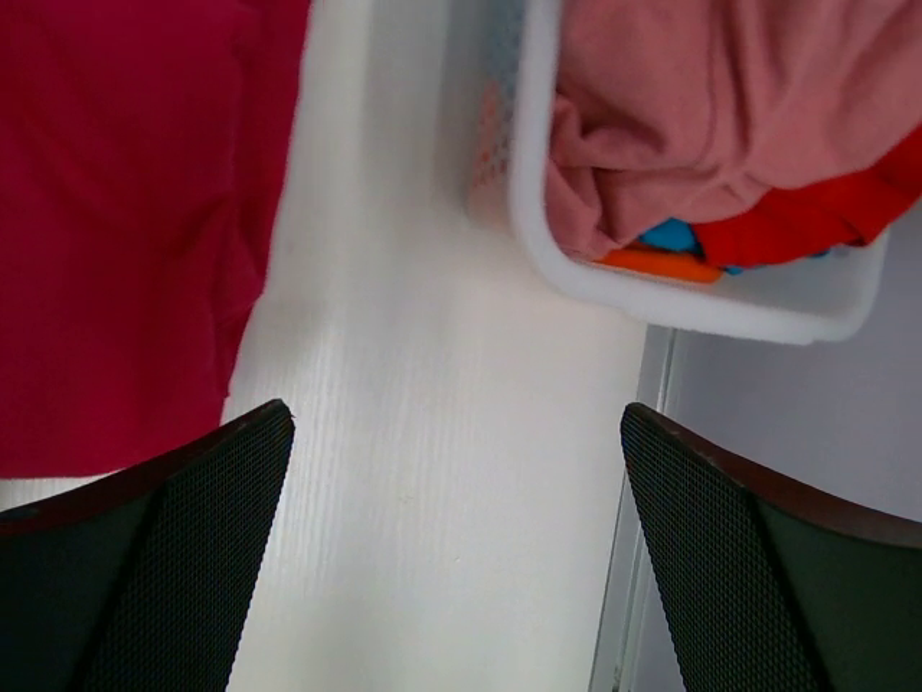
For the fingertips, which is closer: the red cloth near x=149, y=108 or the white plastic basket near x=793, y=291? Tell me briefly.
That's the red cloth.

